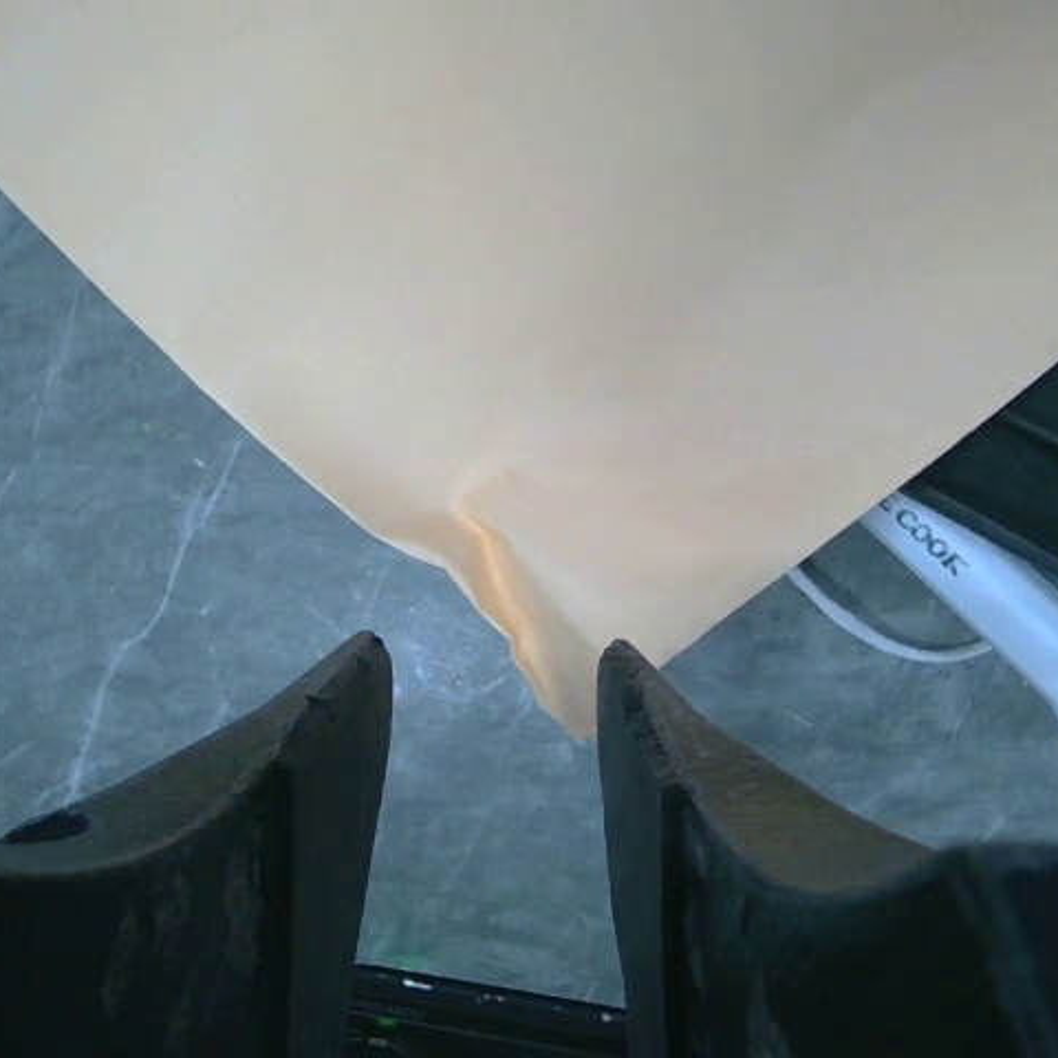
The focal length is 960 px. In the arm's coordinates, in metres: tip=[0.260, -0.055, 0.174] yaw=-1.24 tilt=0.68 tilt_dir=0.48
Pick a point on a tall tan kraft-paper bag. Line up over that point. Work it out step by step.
Tall tan kraft-paper bag: pixel (607, 270)
Spot straight below the gripper: (541, 551)
Offset right in the picture ≈ 0.013 m
Offset up in the picture ≈ 0.061 m
Picture right, in the arm's axes = (cos(yaw), sin(yaw)) = (cos(-1.24), sin(-1.24)) = (0.325, -0.946)
Picture up, in the arm's axes = (-sin(yaw), cos(yaw)) = (0.946, 0.325)
Move = offset right × picture right + offset up × picture up = 0.013 × (0.325, -0.946) + 0.061 × (0.946, 0.325) = (0.062, 0.008) m
New position = tip + move = (0.260, -0.055) + (0.062, 0.008) = (0.322, -0.047) m
Length of the move = √(0.062² + 0.008²) = 0.063 m
Already lined up (within 0.02 m)? 0.063 ≥ 0.02, so no
